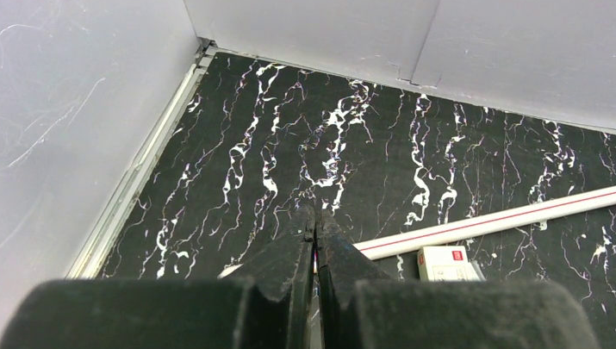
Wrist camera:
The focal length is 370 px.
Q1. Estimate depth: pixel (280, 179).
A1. 55 cm

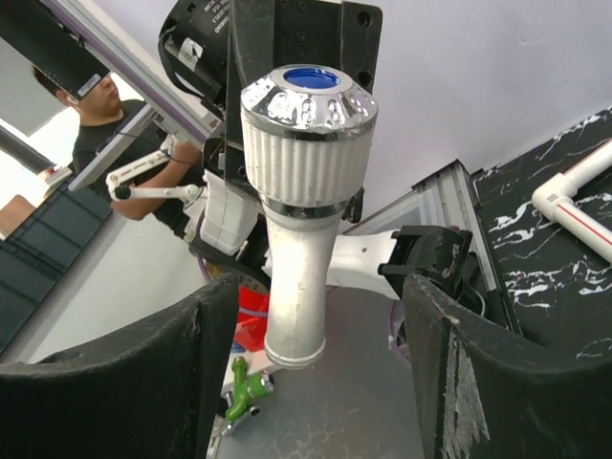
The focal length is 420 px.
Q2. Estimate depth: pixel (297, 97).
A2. 10 cm

